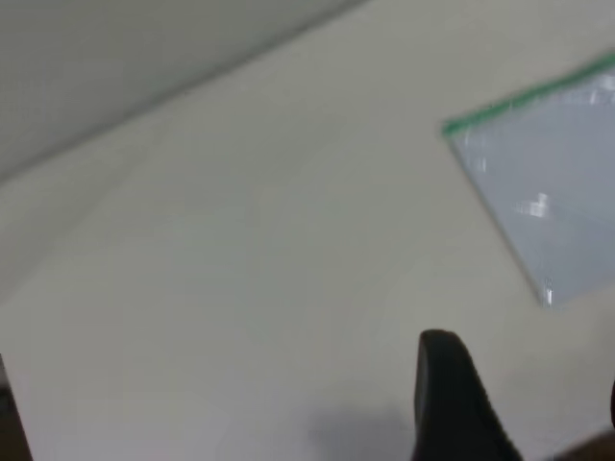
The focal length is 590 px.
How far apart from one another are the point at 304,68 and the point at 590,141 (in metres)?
0.343

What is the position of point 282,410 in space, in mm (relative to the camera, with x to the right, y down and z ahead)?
(-34, 184, 628)

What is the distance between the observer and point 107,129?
0.749 m

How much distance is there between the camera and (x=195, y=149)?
0.725 meters

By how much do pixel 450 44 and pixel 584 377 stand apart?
1.334 ft

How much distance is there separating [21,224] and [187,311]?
0.245 m

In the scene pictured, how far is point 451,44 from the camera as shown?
714mm

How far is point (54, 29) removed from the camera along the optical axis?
584 mm

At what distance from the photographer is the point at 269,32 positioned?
731 millimetres

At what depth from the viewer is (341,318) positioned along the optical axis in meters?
0.645

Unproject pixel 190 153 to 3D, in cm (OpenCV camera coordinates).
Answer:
(-15.2, -10.4, 72.5)

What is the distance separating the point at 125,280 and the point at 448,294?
370 mm

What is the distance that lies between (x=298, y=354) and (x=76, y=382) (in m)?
0.253

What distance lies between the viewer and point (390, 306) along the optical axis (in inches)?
25.24

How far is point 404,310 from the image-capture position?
0.638 metres

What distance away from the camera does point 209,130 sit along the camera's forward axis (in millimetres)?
730

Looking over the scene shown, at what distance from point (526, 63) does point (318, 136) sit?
256 millimetres

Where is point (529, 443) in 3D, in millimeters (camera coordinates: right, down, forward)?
(213, 203, 586)
